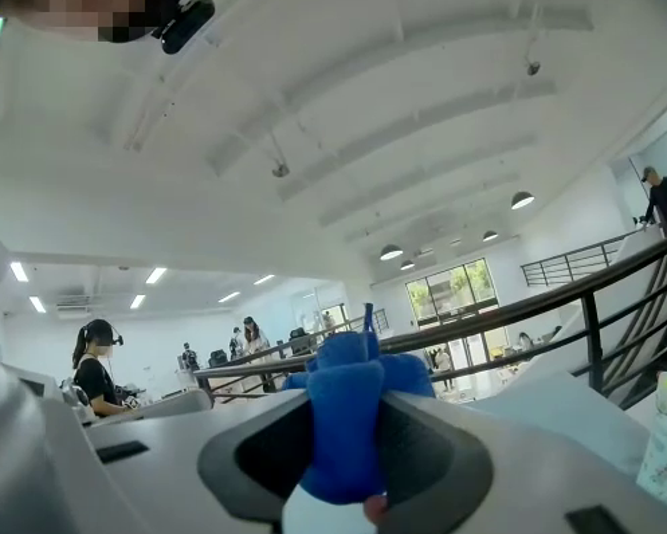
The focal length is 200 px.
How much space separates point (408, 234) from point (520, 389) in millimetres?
6638

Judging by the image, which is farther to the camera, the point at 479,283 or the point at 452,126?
the point at 479,283

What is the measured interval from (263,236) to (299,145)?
1.607 meters

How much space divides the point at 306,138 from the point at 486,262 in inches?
266.05

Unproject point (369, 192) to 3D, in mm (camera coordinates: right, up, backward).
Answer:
(852, 1802, -4681)

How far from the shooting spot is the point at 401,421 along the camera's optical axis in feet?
0.210

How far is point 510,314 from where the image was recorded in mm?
664

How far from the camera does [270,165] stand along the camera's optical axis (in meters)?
3.094

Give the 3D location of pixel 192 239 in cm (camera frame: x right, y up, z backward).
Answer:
(-172.2, 36.2, -221.2)

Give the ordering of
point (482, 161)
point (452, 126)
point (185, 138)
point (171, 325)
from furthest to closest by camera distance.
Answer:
point (171, 325), point (482, 161), point (452, 126), point (185, 138)

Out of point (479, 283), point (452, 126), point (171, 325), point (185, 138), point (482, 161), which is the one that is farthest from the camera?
point (479, 283)

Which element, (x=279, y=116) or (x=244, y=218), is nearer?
(x=279, y=116)

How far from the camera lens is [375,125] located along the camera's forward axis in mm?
2905

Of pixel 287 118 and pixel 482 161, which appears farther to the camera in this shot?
pixel 482 161

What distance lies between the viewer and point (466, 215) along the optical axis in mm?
5713

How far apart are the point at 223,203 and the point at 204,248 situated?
2.852ft

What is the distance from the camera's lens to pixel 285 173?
2249 millimetres

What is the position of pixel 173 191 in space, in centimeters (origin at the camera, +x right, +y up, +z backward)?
(-198.8, 97.7, -210.9)

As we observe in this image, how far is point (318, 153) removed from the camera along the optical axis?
3218 millimetres

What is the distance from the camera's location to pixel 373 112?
263.7 centimetres

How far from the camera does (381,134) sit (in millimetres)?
3107

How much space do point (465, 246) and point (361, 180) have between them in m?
4.427

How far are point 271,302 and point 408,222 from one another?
5056mm
